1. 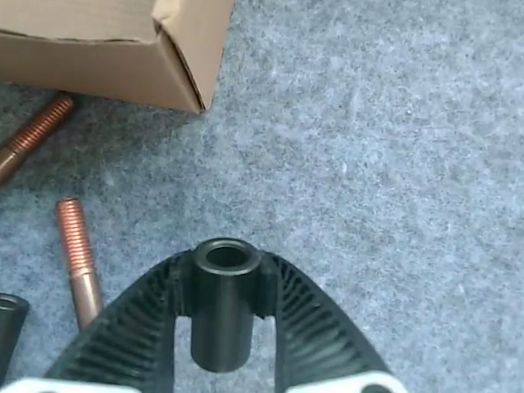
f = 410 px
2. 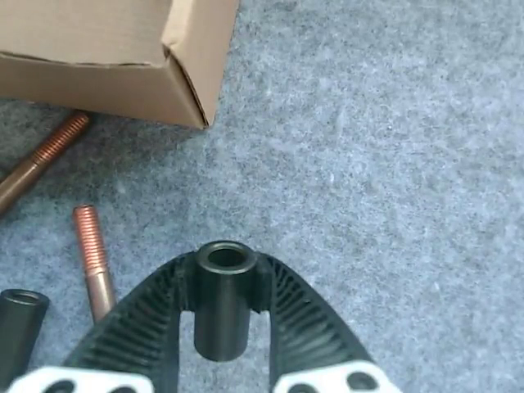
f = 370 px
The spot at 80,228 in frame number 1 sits 15.4 centimeters from the camera.
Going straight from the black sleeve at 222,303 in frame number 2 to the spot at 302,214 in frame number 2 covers 6.1 centimeters.
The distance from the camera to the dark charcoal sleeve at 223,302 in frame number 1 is 10.9 centimeters.
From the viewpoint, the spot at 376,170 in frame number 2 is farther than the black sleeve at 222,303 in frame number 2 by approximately 5.0 centimeters.
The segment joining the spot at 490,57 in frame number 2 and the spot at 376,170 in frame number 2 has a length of 7.3 centimeters.
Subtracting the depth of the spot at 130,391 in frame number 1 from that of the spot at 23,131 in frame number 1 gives 8.3 centimeters.
